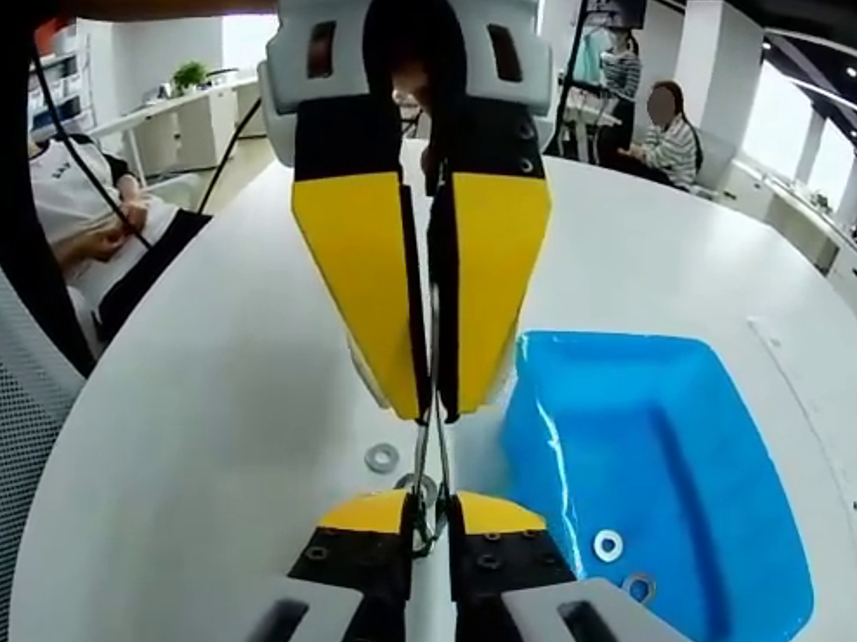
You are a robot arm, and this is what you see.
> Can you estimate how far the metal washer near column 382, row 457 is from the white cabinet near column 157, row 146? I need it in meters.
3.72
